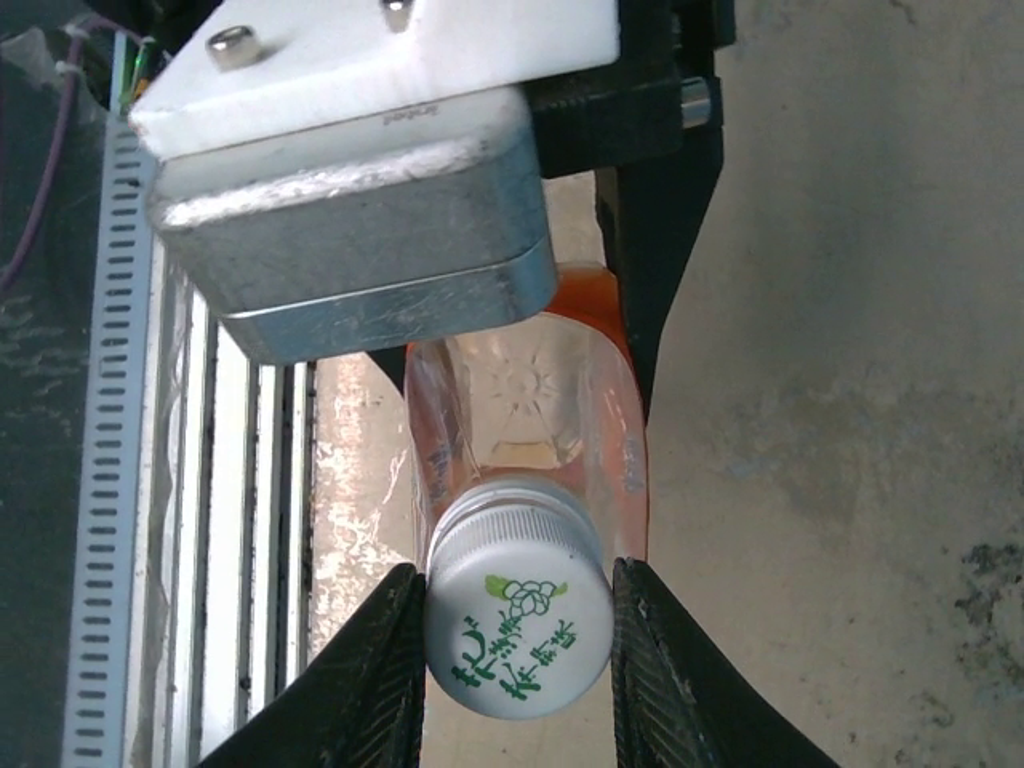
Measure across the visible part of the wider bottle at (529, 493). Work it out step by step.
Physical span ≈ 5.6 cm
Opposite edges: (417, 502), (645, 484)
Apparent span = √((645 − 417)² + (502 − 484)²) = 229 px
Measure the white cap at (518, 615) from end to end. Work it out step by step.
Physical span ≈ 3.7 cm
Opposite edges: (518, 476), (518, 719)
Apparent span = 719 − 476 = 243 px
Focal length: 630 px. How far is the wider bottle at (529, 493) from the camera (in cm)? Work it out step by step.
Distance = focal length × physical span / apparent span = 630 × 5.6 / 229 = 15.4 cm
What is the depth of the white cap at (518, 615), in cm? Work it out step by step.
Distance = focal length × physical span / apparent span = 630 × 3.7 / 243 = 9.6 cm
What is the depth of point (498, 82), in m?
0.06
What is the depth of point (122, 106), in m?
0.42
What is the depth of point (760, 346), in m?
0.37
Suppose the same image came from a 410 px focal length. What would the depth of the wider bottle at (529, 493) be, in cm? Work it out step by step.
Distance = focal length × physical span / apparent span = 410 × 5.6 / 229 = 10.0 cm
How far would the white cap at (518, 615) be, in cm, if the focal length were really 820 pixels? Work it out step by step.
Distance = focal length × physical span / apparent span = 820 × 3.7 / 243 = 12.5 cm
